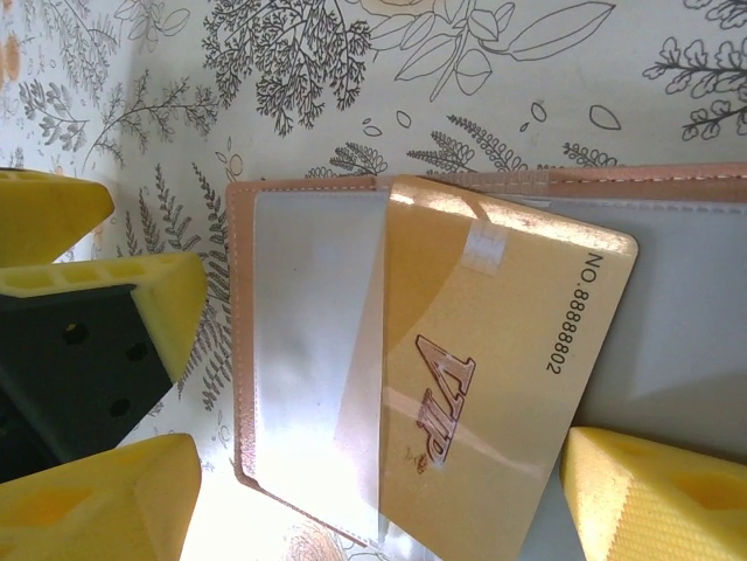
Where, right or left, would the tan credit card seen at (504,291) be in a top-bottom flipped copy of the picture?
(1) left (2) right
2
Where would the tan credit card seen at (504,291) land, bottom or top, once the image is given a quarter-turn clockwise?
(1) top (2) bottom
2
